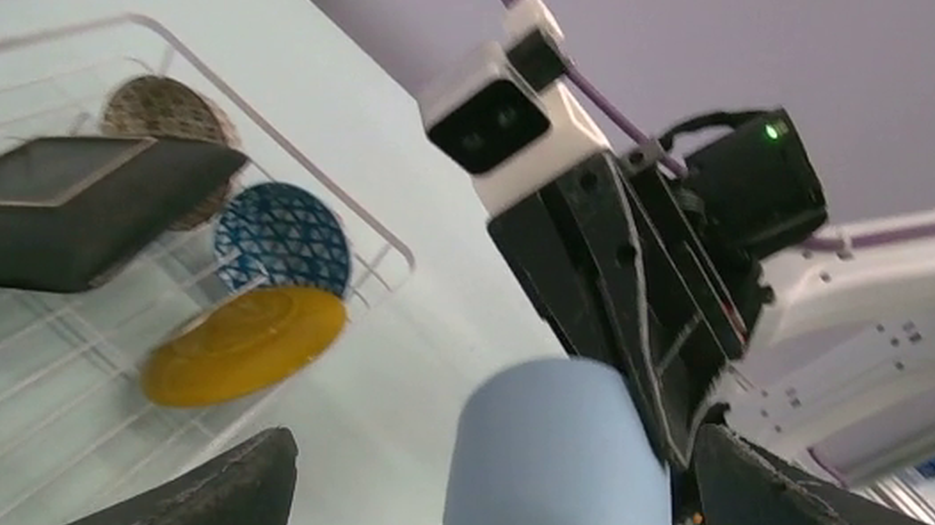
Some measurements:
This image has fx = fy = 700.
If you cut the picture in two and binned the half without the part of the dish rack at (70, 440), which half, right or left, did you bin?
Right.

Which border of the frame, left or right, lies furthest from the yellow round saucer at (267, 333)?
Right.

